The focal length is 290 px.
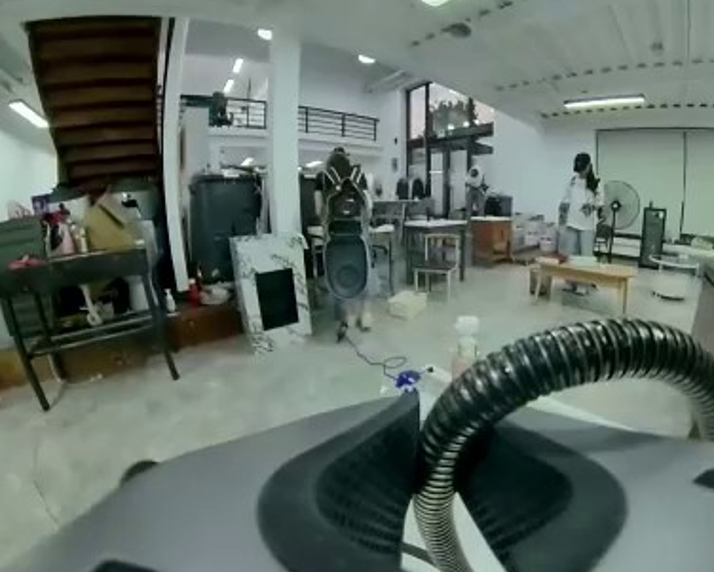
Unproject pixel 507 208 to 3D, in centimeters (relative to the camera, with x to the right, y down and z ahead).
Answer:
(297.0, -155.2, 500.1)

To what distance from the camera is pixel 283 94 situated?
2103 mm

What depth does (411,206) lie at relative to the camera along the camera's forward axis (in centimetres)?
430.3

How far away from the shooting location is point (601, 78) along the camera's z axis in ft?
7.629

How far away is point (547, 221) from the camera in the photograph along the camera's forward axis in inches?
189.00

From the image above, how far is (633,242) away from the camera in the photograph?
3.689 meters

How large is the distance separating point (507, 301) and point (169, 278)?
3133 mm

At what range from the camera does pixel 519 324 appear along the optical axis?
84.35 inches

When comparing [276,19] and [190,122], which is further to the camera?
[190,122]

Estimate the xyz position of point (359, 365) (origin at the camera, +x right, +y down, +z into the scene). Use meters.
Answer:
(0.009, 0.514, 1.842)

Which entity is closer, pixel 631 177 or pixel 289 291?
pixel 289 291

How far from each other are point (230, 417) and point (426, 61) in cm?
382.9

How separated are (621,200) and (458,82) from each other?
122.40 inches

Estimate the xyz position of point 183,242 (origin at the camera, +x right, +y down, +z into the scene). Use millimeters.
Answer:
(-1458, -334, 2291)

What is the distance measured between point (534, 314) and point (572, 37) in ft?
9.628

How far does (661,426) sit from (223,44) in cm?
859.1

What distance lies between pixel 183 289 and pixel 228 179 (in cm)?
96.9

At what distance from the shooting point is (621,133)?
331.9cm

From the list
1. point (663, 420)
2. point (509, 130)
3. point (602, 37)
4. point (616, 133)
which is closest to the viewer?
point (663, 420)

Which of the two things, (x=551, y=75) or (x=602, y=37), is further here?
(x=551, y=75)

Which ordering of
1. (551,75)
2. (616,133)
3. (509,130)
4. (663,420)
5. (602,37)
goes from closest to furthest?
1. (663,420)
2. (602,37)
3. (551,75)
4. (616,133)
5. (509,130)

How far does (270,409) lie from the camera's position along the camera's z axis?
1.497 metres

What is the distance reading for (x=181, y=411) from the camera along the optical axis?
1479mm
